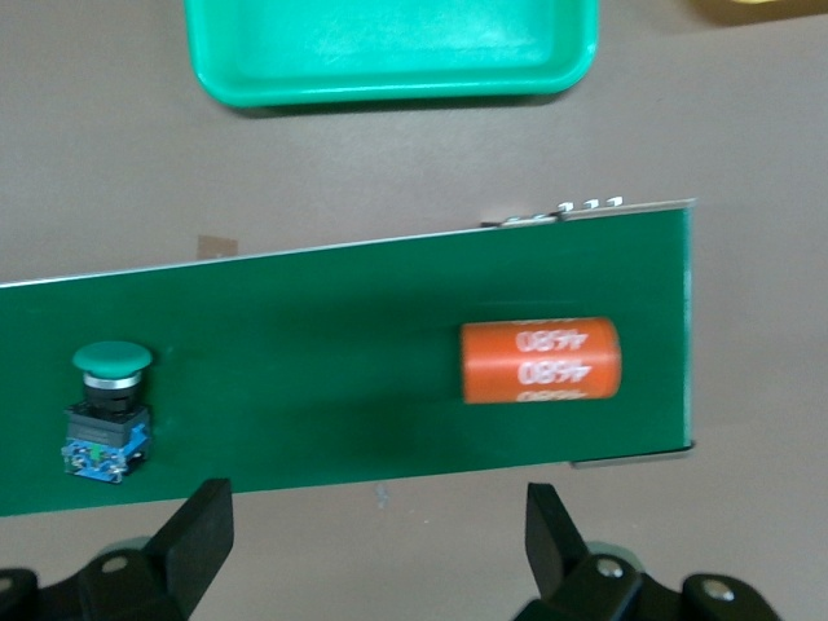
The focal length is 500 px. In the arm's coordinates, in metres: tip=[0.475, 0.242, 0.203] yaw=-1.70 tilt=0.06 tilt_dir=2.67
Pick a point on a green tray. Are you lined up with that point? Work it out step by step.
Green tray: at (260, 52)
Going straight down, the gripper lands at: (401, 372)
Error right in the picture ≈ -0.093 m
Error up in the picture ≈ 0.203 m
Picture right, in the arm's axes = (cos(yaw), sin(yaw)) = (cos(-1.70), sin(-1.70)) = (-0.129, -0.992)
Picture up, in the arm's axes = (-sin(yaw), cos(yaw)) = (0.992, -0.129)
Move = error right * picture right + error up * picture up = -0.093 * (-0.129, -0.992) + 0.203 * (0.992, -0.129) = (0.213, 0.066) m
Target = tip + move = (0.475, 0.242) + (0.213, 0.066) = (0.688, 0.308) m
Length of the move = sqrt(0.213^2 + 0.066^2) = 0.223 m
Lined up (within 0.02 m)? 0.223 >= 0.02, so no
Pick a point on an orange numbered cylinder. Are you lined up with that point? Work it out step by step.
Orange numbered cylinder: at (547, 359)
Going straight down, the gripper lands at: (401, 372)
Error right in the picture ≈ 0.080 m
Error up in the picture ≈ 0.016 m
Picture right, in the arm's axes = (cos(yaw), sin(yaw)) = (cos(-1.70), sin(-1.70)) = (-0.129, -0.992)
Picture up, in the arm's axes = (-sin(yaw), cos(yaw)) = (0.992, -0.129)
Move = error right * picture right + error up * picture up = 0.080 * (-0.129, -0.992) + 0.016 * (0.992, -0.129) = (0.006, -0.081) m
Target = tip + move = (0.475, 0.242) + (0.006, -0.081) = (0.481, 0.161) m
Length of the move = sqrt(0.006^2 + (-0.081)^2) = 0.081 m
Lined up (within 0.02 m)? 0.081 >= 0.02, so no
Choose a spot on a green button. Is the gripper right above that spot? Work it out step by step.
Green button: at (108, 359)
Going straight down, the gripper lands at: (401, 372)
Error right in the picture ≈ -0.173 m
Error up in the picture ≈ 0.012 m
Picture right, in the arm's axes = (cos(yaw), sin(yaw)) = (cos(-1.70), sin(-1.70)) = (-0.129, -0.992)
Picture up, in the arm's axes = (-sin(yaw), cos(yaw)) = (0.992, -0.129)
Move = error right * picture right + error up * picture up = -0.173 * (-0.129, -0.992) + 0.012 * (0.992, -0.129) = (0.034, 0.170) m
Target = tip + move = (0.475, 0.242) + (0.034, 0.170) = (0.509, 0.412) m
Length of the move = sqrt(0.034^2 + 0.170^2) = 0.173 m
Lined up (within 0.02 m)? 0.173 >= 0.02, so no
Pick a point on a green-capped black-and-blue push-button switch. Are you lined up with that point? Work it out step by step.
Green-capped black-and-blue push-button switch: at (108, 436)
Going straight down, the gripper lands at: (401, 372)
Error right in the picture ≈ -0.173 m
Error up in the picture ≈ -0.034 m
Picture right, in the arm's axes = (cos(yaw), sin(yaw)) = (cos(-1.70), sin(-1.70)) = (-0.129, -0.992)
Picture up, in the arm's axes = (-sin(yaw), cos(yaw)) = (0.992, -0.129)
Move = error right * picture right + error up * picture up = -0.173 * (-0.129, -0.992) + (-0.034) * (0.992, -0.129) = (-0.011, 0.176) m
Target = tip + move = (0.475, 0.242) + (-0.011, 0.176) = (0.464, 0.418) m
Length of the move = sqrt((-0.011)^2 + 0.176^2) = 0.176 m
Lined up (within 0.02 m)? 0.176 >= 0.02, so no
